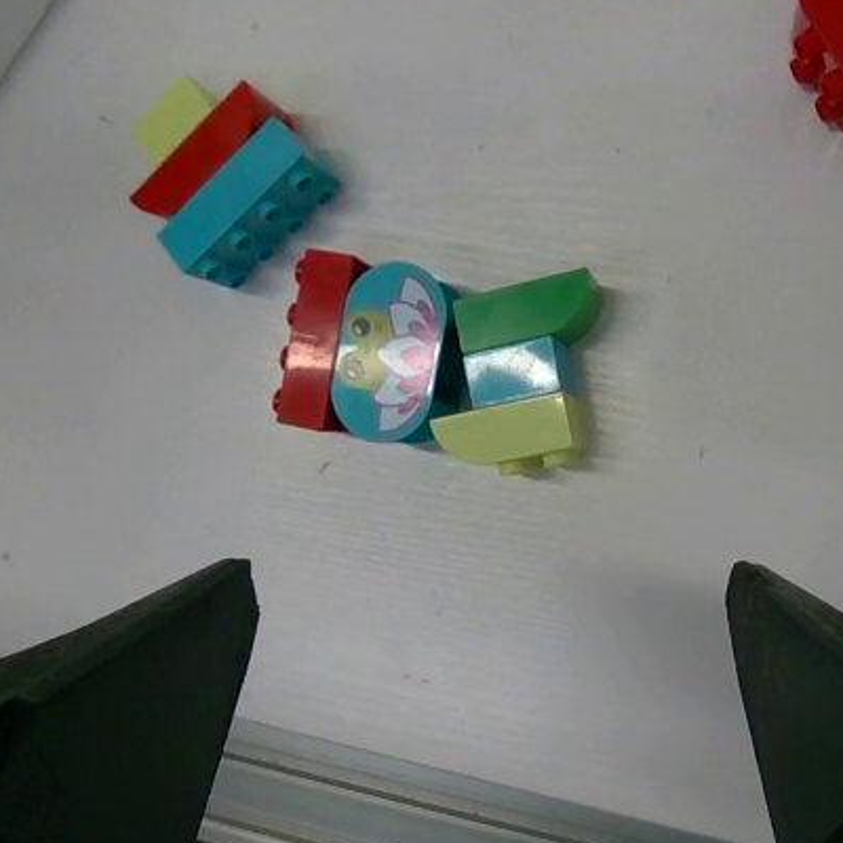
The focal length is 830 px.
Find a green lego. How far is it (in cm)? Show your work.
Location: (559, 304)
Endpoints: (460, 335), (599, 300)
Apparent span = sqrt((599 - 460)**2 + (335 - 300)**2) = 143 px
Physical span ~ 4.9 cm
Depth = focal length * physical span / apparent span = 830 * 4.9 / 143 = 28.4 cm
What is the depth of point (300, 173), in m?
0.297
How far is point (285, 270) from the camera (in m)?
0.329
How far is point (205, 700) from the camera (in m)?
0.127
